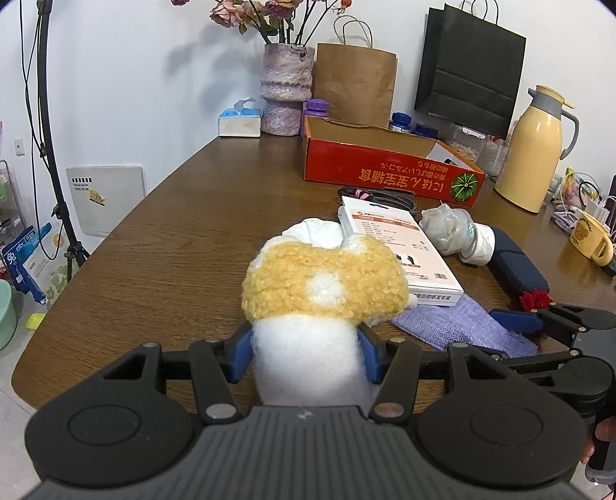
Estimate depth: the brown wooden worktop at x=173, y=230.
1) 31.1 centimetres
2) 166.9 centimetres
3) 95.3 centimetres
4) 54.4 centimetres
1)
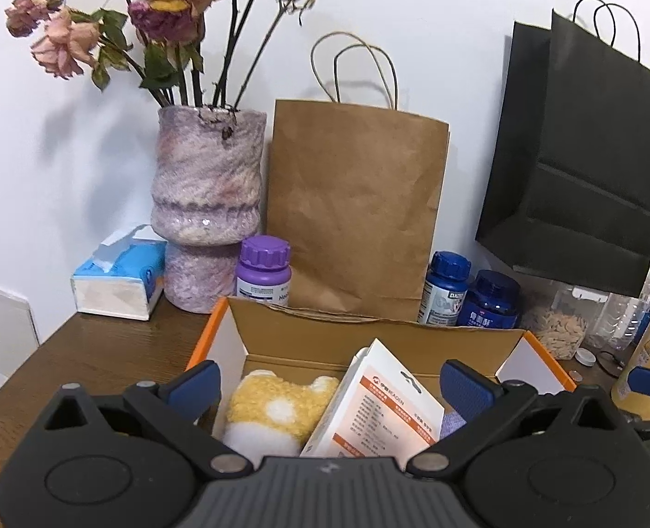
Estimate depth: pixel x=256, y=218.
1) 21.2 centimetres
2) 75.4 centimetres
3) 39.9 centimetres
4) 11.2 centimetres
3)
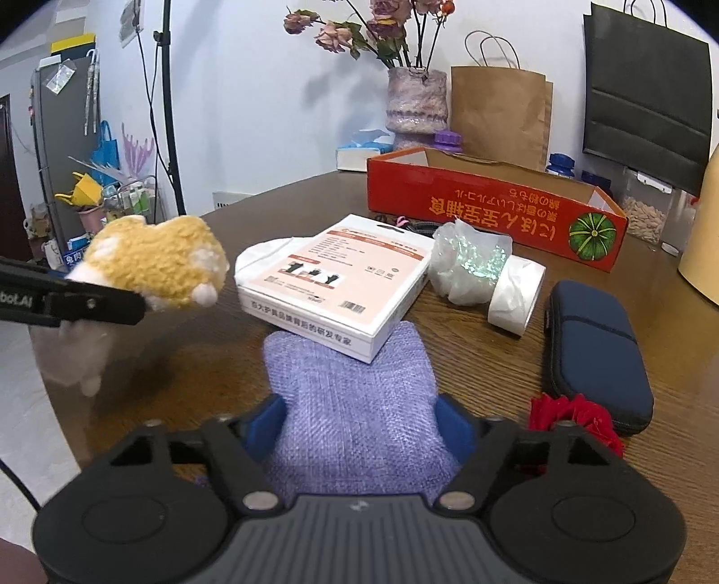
Estimate depth: pixel x=311, y=88.
1) 45.9 centimetres
2) 78.4 centimetres
2)
